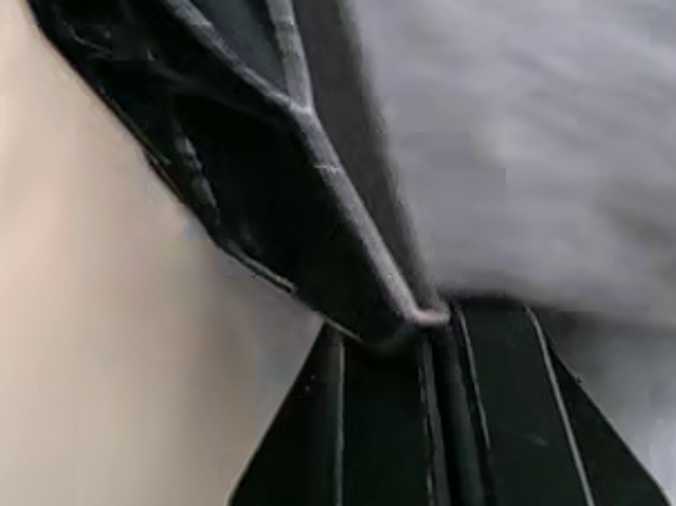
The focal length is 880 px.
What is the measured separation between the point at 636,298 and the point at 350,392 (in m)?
0.03

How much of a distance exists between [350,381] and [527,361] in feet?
0.05

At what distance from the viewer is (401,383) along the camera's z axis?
0.07 metres

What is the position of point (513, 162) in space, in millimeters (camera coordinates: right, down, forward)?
(16, -8, 78)

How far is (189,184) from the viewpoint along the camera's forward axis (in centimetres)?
7.5

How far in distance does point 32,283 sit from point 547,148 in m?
0.10

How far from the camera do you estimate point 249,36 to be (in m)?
0.07

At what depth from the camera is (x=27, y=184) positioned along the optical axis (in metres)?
0.16

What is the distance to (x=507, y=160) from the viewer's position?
78 millimetres

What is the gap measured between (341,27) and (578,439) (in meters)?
0.04

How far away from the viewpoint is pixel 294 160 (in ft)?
0.22

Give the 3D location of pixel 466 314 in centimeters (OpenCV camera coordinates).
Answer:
(1.1, 0.5, 7.7)

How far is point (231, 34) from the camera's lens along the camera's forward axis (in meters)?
0.07

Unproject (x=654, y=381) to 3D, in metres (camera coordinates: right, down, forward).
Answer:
(0.030, 0.012, 0.084)

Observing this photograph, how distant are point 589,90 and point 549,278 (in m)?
0.02

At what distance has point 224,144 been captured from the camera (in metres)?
0.07

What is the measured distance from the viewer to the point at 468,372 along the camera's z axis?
0.07 m
